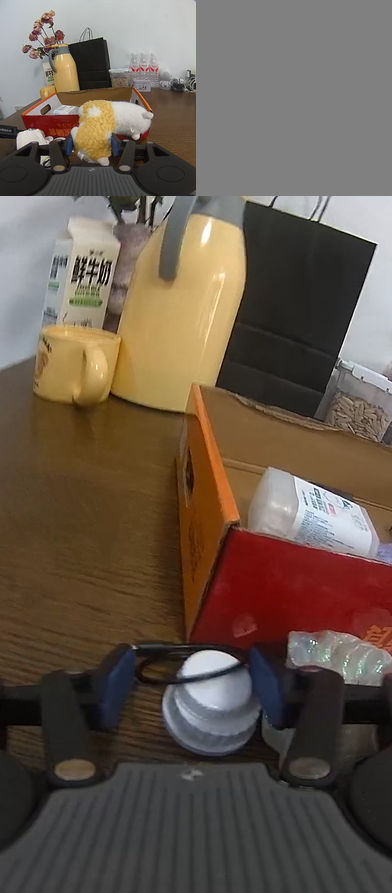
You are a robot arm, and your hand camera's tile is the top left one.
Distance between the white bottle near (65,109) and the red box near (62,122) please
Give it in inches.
3.9 in.

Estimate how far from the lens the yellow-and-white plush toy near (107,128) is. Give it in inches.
4.9 in.

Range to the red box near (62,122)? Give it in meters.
0.237 m.

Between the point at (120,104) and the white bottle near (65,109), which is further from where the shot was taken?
The white bottle near (65,109).

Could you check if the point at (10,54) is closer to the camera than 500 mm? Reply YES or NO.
NO.

